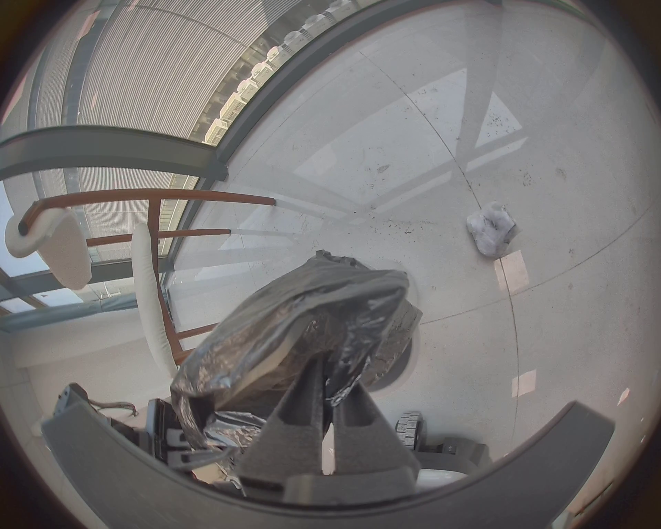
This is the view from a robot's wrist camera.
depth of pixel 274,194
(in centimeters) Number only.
61.0
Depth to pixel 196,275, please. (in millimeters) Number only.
1100
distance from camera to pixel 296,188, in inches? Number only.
21.9
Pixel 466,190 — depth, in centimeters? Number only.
31.8
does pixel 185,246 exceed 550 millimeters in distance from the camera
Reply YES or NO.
YES
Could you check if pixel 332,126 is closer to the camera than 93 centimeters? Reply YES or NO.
YES
